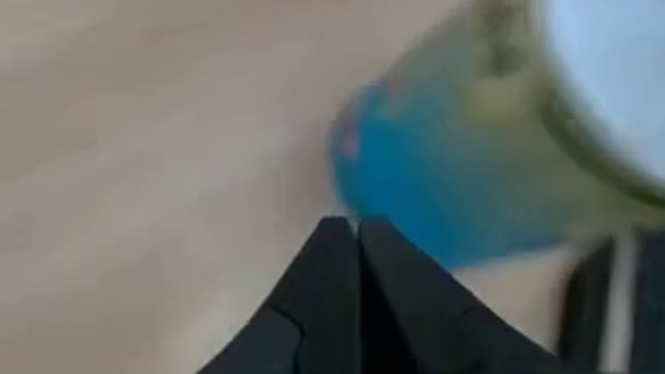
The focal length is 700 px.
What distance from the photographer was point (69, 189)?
0.169 m

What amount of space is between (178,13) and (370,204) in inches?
2.99

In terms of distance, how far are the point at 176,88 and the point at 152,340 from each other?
6.6 centimetres

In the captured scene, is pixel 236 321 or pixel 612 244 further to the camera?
pixel 612 244

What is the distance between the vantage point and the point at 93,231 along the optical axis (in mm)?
168

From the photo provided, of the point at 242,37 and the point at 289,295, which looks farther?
the point at 242,37

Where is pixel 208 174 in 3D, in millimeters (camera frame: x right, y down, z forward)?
(-33, -4, 182)

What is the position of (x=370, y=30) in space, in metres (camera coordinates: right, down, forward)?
(0.011, -0.048, 0.211)

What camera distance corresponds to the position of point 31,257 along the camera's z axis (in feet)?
0.531

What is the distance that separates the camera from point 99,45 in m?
0.180

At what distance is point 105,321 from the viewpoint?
16.5cm

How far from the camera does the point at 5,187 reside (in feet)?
0.535

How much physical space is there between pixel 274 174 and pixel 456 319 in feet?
0.391

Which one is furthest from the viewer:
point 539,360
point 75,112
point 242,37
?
point 242,37

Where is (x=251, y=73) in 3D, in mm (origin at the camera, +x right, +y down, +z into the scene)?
(-23, -32, 193)

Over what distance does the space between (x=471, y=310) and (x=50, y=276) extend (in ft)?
0.390

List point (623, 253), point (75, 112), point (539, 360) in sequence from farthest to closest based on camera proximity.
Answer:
1. point (623, 253)
2. point (75, 112)
3. point (539, 360)

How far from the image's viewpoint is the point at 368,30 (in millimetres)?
210

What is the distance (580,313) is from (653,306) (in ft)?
0.140

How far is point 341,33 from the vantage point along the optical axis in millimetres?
206

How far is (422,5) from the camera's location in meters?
0.219

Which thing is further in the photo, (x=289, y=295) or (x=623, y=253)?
(x=623, y=253)

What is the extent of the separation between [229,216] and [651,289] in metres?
0.290
